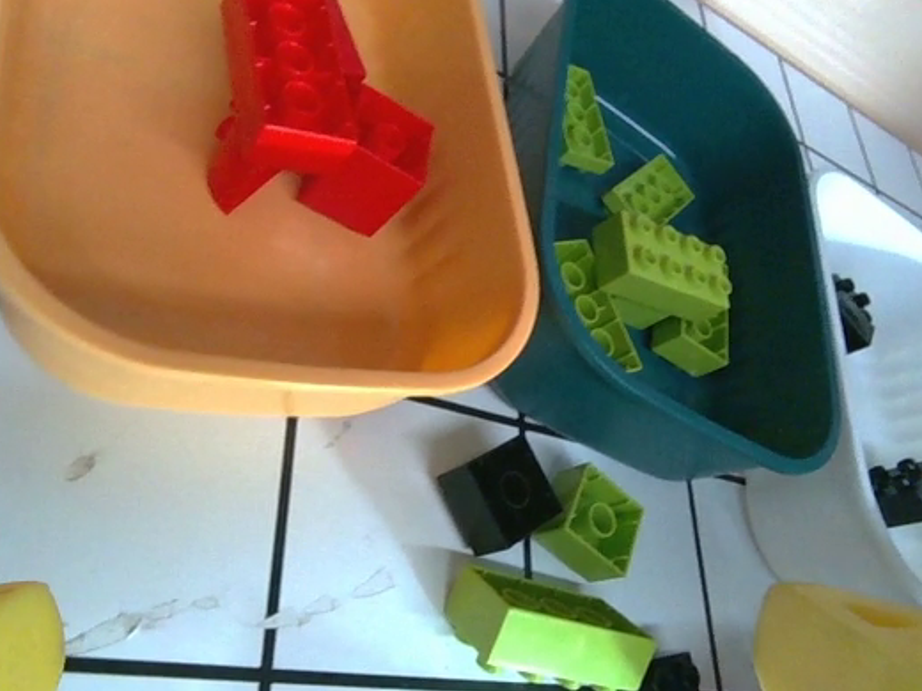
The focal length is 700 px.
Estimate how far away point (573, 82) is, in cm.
37.7
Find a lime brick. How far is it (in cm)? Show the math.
Position in the image: (660, 268)
Edge pixels: (593, 243), (729, 291)
Size in pixels = sqrt((729 - 593)^2 + (291 - 243)^2) = 144 px
Actual size ≈ 6.5 cm
Distance from the camera = focal length * actual size / size in pixels = 700 * 6.5 / 144 = 31.6 cm
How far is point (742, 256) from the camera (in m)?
0.37
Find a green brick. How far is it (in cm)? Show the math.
Position in the image: (538, 631)
Edge pixels: (447, 608), (649, 661)
Size in pixels = sqrt((649 - 447)^2 + (661 - 608)^2) = 209 px
Actual size ≈ 7.0 cm
Distance from the camera = focal length * actual size / size in pixels = 700 * 7.0 / 209 = 23.4 cm
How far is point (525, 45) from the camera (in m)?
0.40
